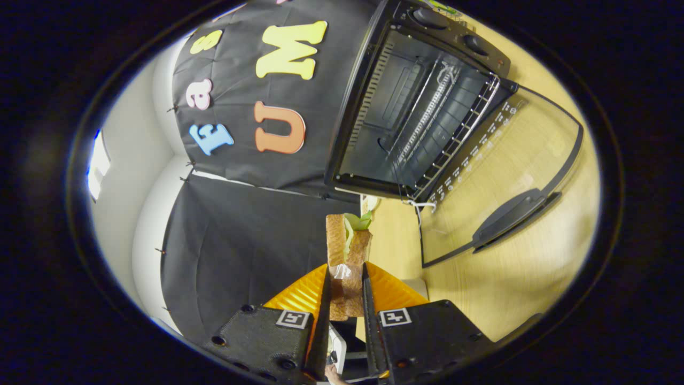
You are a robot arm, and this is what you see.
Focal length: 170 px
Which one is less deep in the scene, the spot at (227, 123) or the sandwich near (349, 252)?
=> the sandwich near (349, 252)
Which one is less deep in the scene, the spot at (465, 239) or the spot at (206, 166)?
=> the spot at (465, 239)
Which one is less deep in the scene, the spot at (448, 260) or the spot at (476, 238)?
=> the spot at (476, 238)
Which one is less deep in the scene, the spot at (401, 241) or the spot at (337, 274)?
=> the spot at (337, 274)
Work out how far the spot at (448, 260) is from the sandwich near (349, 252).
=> about 7.6 in
